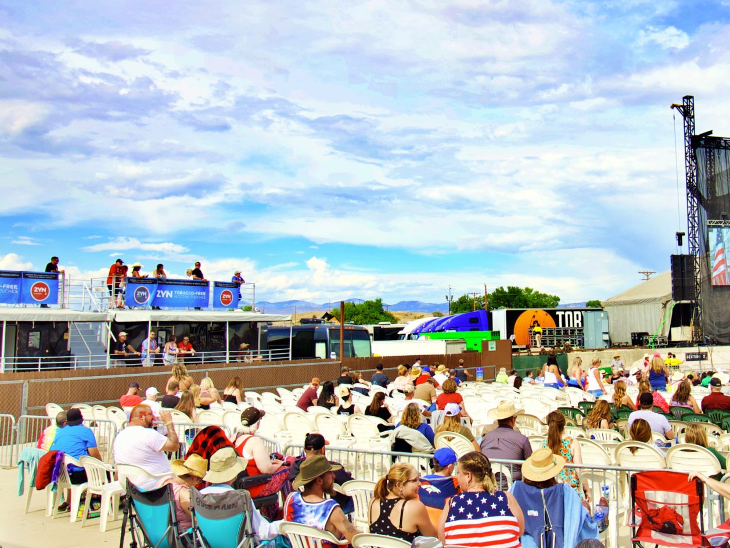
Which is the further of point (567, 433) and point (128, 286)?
point (128, 286)

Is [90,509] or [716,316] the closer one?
[90,509]

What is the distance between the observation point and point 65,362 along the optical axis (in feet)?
66.9

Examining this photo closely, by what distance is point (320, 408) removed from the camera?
41.9ft

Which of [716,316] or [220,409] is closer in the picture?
[220,409]

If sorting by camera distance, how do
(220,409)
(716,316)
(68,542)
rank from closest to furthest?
(68,542) < (220,409) < (716,316)

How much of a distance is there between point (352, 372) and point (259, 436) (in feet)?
43.5

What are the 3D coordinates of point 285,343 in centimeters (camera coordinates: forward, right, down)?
(2869, -258, 234)

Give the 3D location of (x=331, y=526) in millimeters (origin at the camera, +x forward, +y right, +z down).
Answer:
(5340, -182, 1598)

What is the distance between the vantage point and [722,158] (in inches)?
1249

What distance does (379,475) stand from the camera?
761 cm

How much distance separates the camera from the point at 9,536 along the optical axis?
27.4ft

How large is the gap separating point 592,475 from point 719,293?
28279mm

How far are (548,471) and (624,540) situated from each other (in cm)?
247

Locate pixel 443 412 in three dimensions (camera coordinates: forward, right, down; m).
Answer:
(11.48, 1.16, 1.95)

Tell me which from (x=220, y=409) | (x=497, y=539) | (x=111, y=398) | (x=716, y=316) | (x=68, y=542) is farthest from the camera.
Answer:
(x=716, y=316)

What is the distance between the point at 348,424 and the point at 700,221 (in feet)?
86.3

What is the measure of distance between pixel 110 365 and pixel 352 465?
554 inches

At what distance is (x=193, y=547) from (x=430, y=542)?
3096 millimetres

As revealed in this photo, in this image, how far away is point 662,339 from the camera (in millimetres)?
36469

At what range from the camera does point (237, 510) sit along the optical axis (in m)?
5.62

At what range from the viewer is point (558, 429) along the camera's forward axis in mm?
6313

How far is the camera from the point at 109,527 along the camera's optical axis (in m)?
8.58
